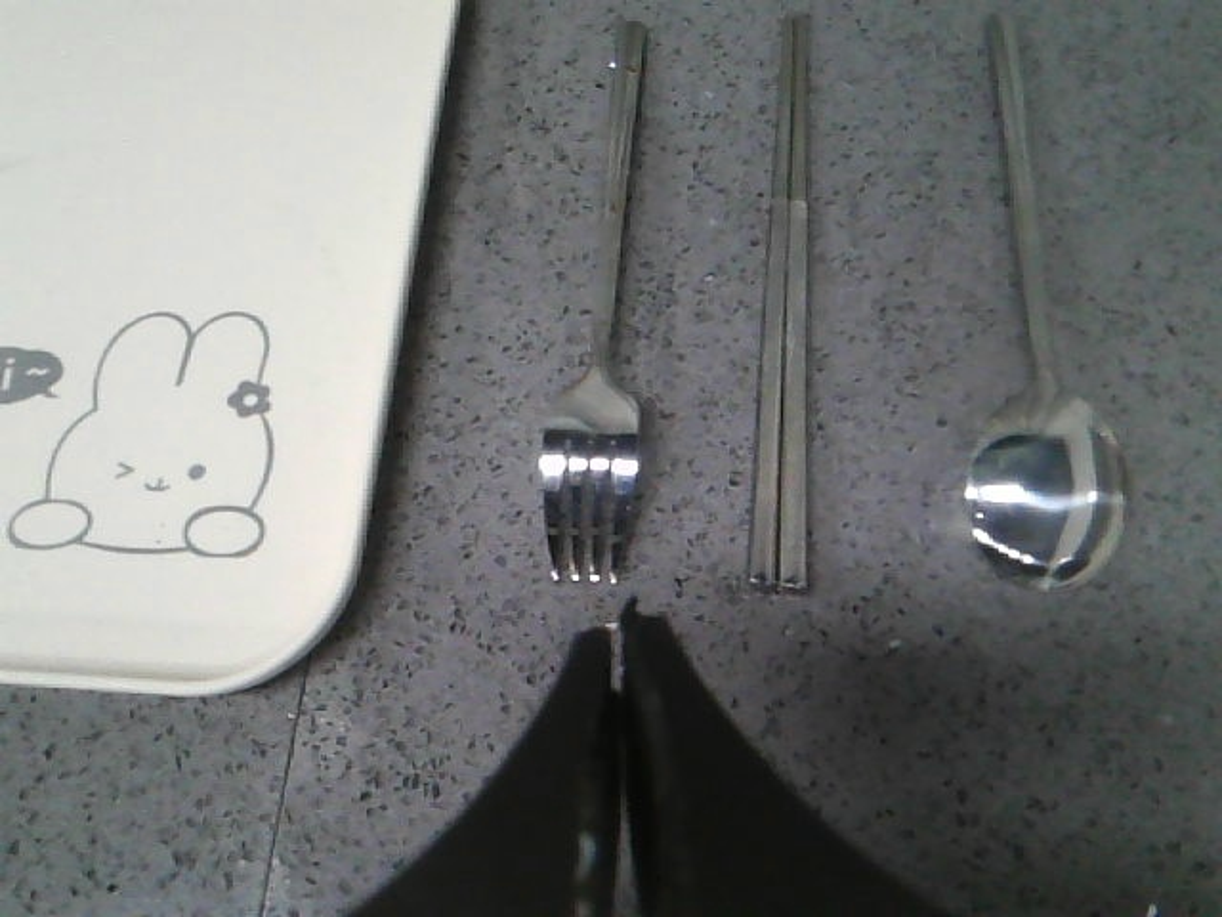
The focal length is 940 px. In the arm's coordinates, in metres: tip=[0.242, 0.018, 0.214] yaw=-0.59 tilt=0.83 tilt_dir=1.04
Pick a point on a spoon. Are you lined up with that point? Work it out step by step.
Spoon: pixel (1039, 421)
Where the gripper would land, going straight down: (659, 793)
Offset right in the image ≈ 0.099 m
Offset up in the image ≈ 0.086 m
Image right, in the arm's axes = (cos(yaw), sin(yaw)) = (cos(-0.59), sin(-0.59)) = (0.831, -0.556)
Image up, in the arm's axes = (-sin(yaw), cos(yaw)) = (0.556, 0.831)
Move = offset right * image right + offset up * image up = 0.099 * (0.831, -0.556) + 0.086 * (0.556, 0.831) = (0.130, 0.016) m
Goal = tip + move = (0.242, 0.018) + (0.130, 0.016) = (0.372, 0.034) m
Distance to move = sqrt(0.130^2 + 0.016^2) = 0.131 m
Lined up (within 0.02 m)? 0.131 >= 0.02, so no
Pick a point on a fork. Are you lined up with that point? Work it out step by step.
Fork: pixel (596, 381)
Where the gripper would land, going straight down: (659, 793)
Offset right in the image ≈ -0.011 m
Offset up in the image ≈ 0.096 m
Image right, in the arm's axes = (cos(yaw), sin(yaw)) = (cos(-0.59), sin(-0.59)) = (0.831, -0.556)
Image up, in the arm's axes = (-sin(yaw), cos(yaw)) = (0.556, 0.831)
Move = offset right * image right + offset up * image up = -0.011 * (0.831, -0.556) + 0.096 * (0.556, 0.831) = (0.044, 0.086) m
Goal = tip + move = (0.242, 0.018) + (0.044, 0.086) = (0.286, 0.104) m
Distance to move = sqrt(0.044^2 + 0.086^2) = 0.097 m
Lined up (within 0.02 m)? 0.097 >= 0.02, so no
